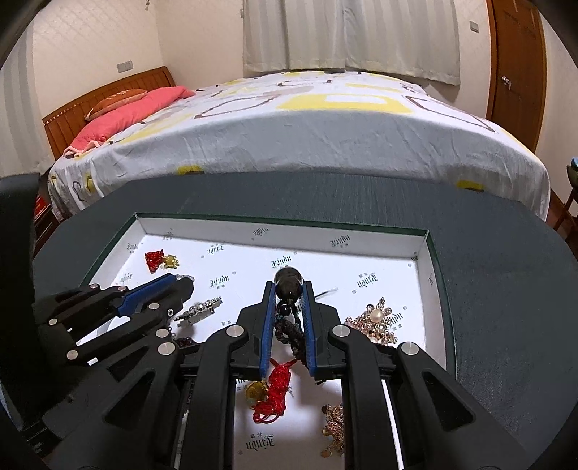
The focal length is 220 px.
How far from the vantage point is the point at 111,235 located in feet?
0.95

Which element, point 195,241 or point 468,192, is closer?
point 195,241

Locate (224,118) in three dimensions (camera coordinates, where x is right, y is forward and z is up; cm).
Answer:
(-13.3, 40.2, 23.6)

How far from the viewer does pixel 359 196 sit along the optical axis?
11.61 inches

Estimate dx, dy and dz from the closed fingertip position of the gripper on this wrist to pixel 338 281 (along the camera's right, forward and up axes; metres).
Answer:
(0.040, 0.051, -0.004)

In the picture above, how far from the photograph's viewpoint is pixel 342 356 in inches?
2.66

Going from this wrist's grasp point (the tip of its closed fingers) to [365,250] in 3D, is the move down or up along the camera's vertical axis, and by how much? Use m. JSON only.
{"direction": "up", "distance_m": 0.021}

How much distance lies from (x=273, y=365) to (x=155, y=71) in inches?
92.35

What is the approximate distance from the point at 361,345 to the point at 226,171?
0.41 meters

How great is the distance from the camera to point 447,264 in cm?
18.3

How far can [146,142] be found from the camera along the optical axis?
45.5 cm

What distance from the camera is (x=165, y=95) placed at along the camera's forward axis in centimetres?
107.9

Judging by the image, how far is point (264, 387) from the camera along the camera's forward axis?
0.390 feet

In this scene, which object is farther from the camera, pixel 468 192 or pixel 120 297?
pixel 468 192

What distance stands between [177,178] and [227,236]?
293mm

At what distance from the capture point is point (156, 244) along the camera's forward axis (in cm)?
24.1

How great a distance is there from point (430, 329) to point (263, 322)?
0.409ft

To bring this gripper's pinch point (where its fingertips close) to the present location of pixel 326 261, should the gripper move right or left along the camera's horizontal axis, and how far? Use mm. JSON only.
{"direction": "right", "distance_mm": 32}

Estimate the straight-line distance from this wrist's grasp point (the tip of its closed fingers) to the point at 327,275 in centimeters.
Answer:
6.4

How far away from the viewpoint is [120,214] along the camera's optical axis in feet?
1.11

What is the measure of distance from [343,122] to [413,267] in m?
0.26

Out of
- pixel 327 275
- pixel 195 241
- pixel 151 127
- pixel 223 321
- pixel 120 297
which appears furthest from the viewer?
pixel 151 127

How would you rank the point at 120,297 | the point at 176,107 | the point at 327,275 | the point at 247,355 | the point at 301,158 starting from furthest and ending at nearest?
the point at 176,107, the point at 301,158, the point at 327,275, the point at 120,297, the point at 247,355

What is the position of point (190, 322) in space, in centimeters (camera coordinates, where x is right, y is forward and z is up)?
(-8.3, 16.3, -7.4)

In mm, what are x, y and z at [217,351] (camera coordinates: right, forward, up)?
(-25, 66, -40)

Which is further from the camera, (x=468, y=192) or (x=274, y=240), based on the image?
(x=468, y=192)

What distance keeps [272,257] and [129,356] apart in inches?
6.09
